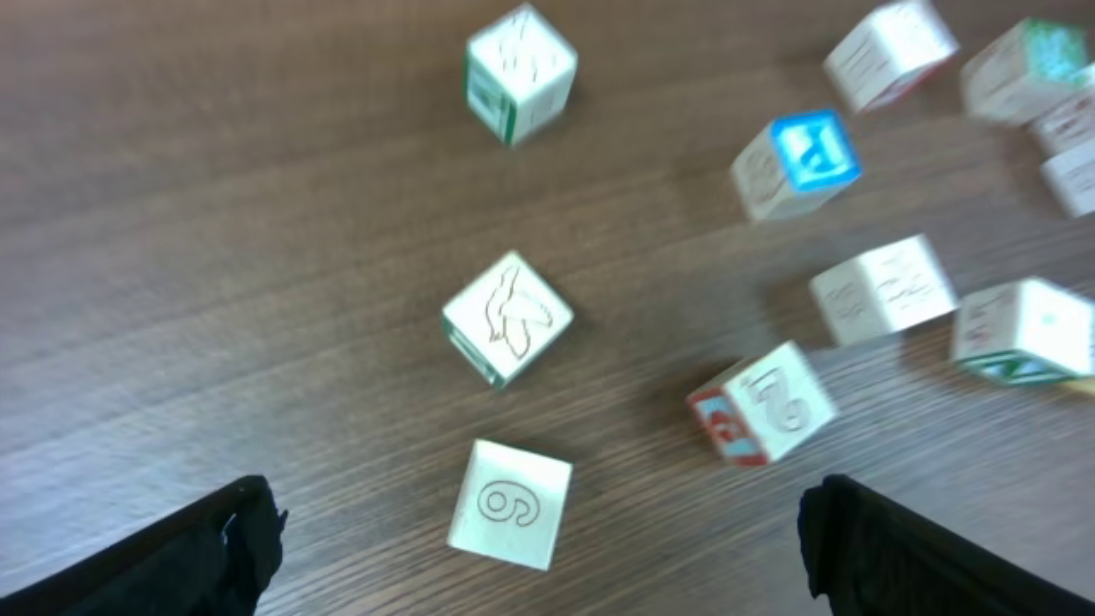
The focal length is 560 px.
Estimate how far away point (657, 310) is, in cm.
21.3
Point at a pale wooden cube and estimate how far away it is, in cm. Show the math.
Pixel: (883, 291)
Opposite edges: (867, 251), (896, 330)
Size in pixels = √((896 - 867)² + (330 - 251)²) = 84 px
Real size ≈ 3.0 cm
Depth = focal length × real size / size in pixels = 560 × 3.0 / 84 = 20.0 cm
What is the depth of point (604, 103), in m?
0.23
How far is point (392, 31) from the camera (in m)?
0.23
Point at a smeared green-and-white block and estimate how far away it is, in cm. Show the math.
Pixel: (507, 315)
Opposite edges: (472, 283), (538, 355)
Size in pixels = √((538 - 472)² + (355 - 283)²) = 98 px
Real size ≈ 3.0 cm
Depth = focal length × real size / size in pixels = 560 × 3.0 / 98 = 17.1 cm
